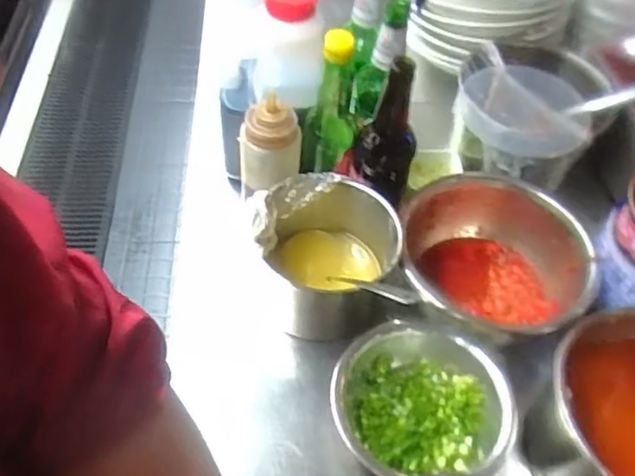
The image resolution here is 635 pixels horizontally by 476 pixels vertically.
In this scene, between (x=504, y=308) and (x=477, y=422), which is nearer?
(x=477, y=422)

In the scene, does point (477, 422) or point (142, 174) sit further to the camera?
point (142, 174)

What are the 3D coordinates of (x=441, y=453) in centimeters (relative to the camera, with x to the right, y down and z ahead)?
(11.9, 20.6, 61.8)

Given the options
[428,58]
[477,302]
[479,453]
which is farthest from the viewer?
[428,58]

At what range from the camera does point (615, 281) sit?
0.661 m

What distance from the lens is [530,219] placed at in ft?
2.439

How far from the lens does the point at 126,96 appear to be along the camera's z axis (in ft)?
7.319

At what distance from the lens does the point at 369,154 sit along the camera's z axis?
2.285 ft

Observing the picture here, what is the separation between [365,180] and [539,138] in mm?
204

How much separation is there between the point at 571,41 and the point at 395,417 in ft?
1.866

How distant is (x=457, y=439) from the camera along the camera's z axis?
62.9cm

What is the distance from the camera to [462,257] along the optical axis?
2.590 ft

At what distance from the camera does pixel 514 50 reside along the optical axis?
2.923ft

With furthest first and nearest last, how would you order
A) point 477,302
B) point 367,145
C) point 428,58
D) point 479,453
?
point 428,58, point 477,302, point 367,145, point 479,453

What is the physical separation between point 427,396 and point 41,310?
0.480m

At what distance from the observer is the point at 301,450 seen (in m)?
0.631

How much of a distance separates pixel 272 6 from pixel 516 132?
30.8cm

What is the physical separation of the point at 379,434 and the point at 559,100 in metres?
0.477

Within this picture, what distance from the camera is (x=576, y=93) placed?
0.817 meters

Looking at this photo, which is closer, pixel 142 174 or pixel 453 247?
pixel 453 247

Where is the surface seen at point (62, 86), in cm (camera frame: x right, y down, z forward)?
(-92.8, -55.0, 237.3)

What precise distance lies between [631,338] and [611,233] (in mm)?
107

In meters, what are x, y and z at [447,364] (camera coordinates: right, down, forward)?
(0.135, 0.131, 0.669)
